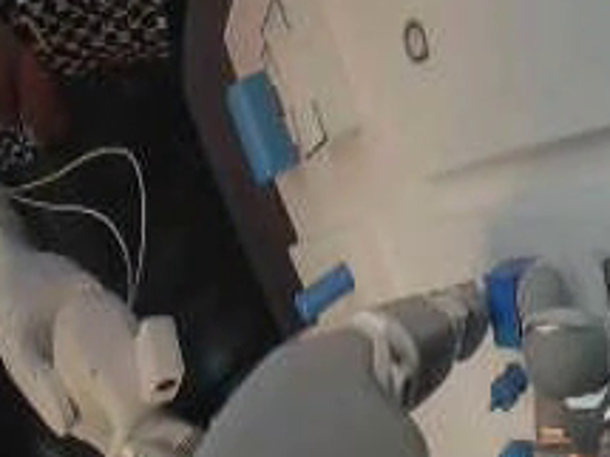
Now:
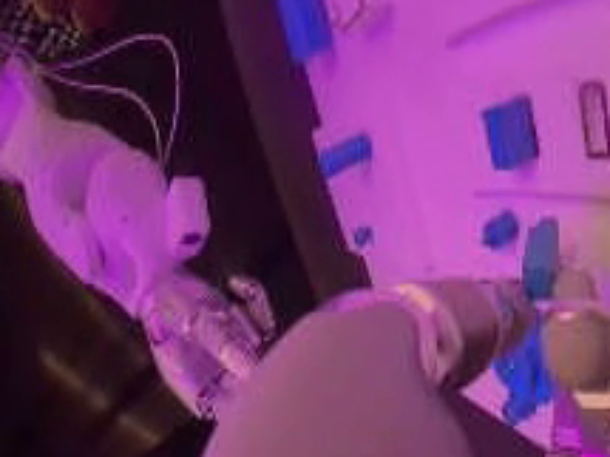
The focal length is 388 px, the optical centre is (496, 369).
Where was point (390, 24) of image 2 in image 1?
[360, 151]
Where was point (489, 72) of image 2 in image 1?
[486, 224]
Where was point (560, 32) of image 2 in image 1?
[576, 187]
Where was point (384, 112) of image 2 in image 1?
[364, 249]
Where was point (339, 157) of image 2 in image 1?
[320, 294]
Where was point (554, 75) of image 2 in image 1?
[572, 240]
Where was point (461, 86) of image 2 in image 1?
[452, 235]
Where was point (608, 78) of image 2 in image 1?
out of view
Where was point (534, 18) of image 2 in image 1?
[541, 165]
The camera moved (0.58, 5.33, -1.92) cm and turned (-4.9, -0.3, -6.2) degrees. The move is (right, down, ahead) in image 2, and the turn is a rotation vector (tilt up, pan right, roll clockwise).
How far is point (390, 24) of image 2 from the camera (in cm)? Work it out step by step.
Match in image 1: (360, 151)
Lens distortion: too large to triangulate
Depth ≈ 19.0 cm
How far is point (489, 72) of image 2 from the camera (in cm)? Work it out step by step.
Match in image 1: (486, 224)
Lens distortion: too large to triangulate
Depth ≈ 16.0 cm
